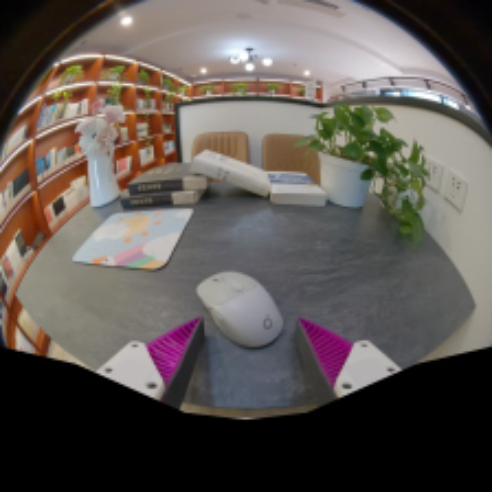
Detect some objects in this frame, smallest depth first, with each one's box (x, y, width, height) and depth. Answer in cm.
1. white computer mouse: [198, 272, 85, 75]; 18.0 cm
2. potted green plant: [297, 103, 131, 141]; 31.7 cm
3. colorful mouse pad: [72, 209, 121, 61]; 32.8 cm
4. white vase: [318, 154, 53, 55]; 41.9 cm
5. book: [191, 149, 79, 49]; 43.7 cm
6. book: [121, 189, 83, 22]; 45.0 cm
7. book: [127, 163, 82, 32]; 45.2 cm
8. book: [268, 171, 59, 35]; 47.0 cm
9. white vase: [88, 149, 33, 57]; 47.3 cm
10. brown chair: [261, 134, 60, 51]; 100.1 cm
11. brown chair: [191, 132, 59, 31]; 119.5 cm
12. potted green plant: [268, 83, 11, 11]; 329.4 cm
13. potted green plant: [233, 83, 13, 14]; 331.7 cm

